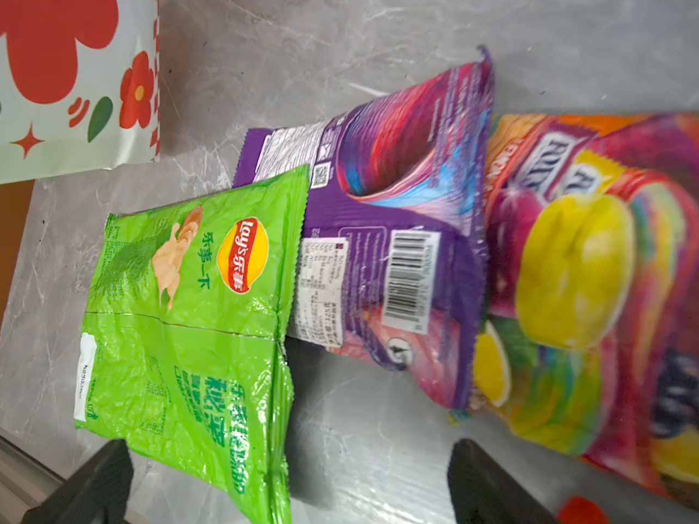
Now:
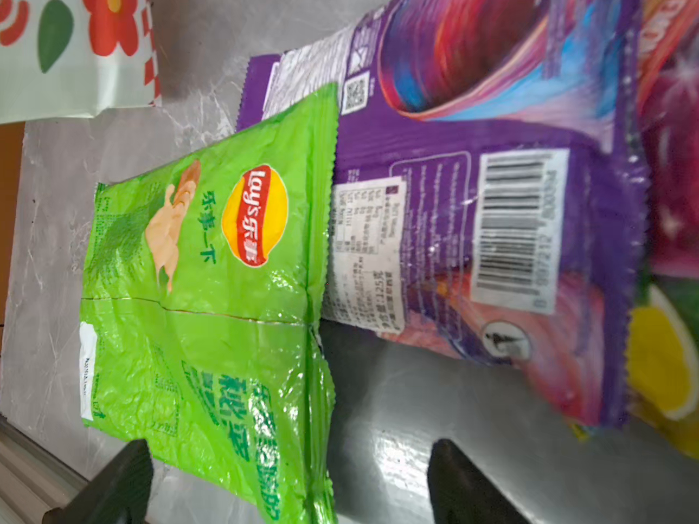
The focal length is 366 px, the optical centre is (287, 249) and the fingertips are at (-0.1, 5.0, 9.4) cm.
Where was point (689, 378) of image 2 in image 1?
[504, 379]
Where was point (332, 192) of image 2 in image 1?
[300, 243]
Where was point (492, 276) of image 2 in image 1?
[394, 309]
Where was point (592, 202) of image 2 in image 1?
[454, 266]
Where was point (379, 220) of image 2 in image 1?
[330, 266]
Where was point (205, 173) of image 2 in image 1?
[206, 217]
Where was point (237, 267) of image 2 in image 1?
[226, 293]
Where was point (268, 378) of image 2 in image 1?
[244, 379]
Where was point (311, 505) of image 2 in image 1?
[270, 481]
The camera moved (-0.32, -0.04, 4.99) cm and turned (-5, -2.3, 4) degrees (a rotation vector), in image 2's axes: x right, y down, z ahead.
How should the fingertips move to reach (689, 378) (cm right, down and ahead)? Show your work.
Same point in image 1: (504, 379)
Lens distortion: small
Corrected for the turn = (504, 379) rotated by (5, 2.3, -4) degrees = (526, 331)
Shift in x = 526 - 689 = -163 px
Pixels from centre = 526 - 287 = 239 px
Depth = (focal length * move right - pixels from centre * move ahead) / shift = (366 * (-0.32) - 239 * 4.99) / (-163) = (-117.12 - 1192.61) / (-163) = -1309.73 / (-163) = 8.0 cm
Right of the camera = (x - centre x) * depth / focal length = (689 - 287) * 8.0 / 366 = 8.8 cm
Down from the camera = (y - centre y) * depth / focal length = (378 - 249) * 8.0 / 366 = 2.8 cm
Offset = (right, down, depth) - fingertips = (8.8, 2.8, 8.0) - (-0.1, 5.0, 9.4) = (8.9, -2.2, -1.4) cm
Between the fingers? no
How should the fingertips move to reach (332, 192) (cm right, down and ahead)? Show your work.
Same point in image 1: (300, 243)
Lens distortion: small
Corrected for the turn = (300, 243) rotated by (5, 2.3, -4) degrees = (313, 209)
Shift in x = 313 - 332 = -19 px
Pixels from centre = 313 - 287 = 26 px
Depth = (focal length * move right - pixels from centre * move ahead) / shift = (366 * (-0.32) - 26 * 4.99) / (-19) = (-117.12 - 129.74) / (-19) = -246.86 / (-19) = 13.0 cm
Right of the camera = (x - centre x) * depth / focal length = (332 - 287) * 13.0 / 366 = 1.6 cm
Down from the camera = (y - centre y) * depth / focal length = (192 - 249) * 13.0 / 366 = -2.0 cm
Offset = (right, down, depth) - fingertips = (1.6, -2.0, 13.0) - (-0.1, 5.0, 9.4) = (1.7, -7.0, 3.6) cm
Between the fingers? no
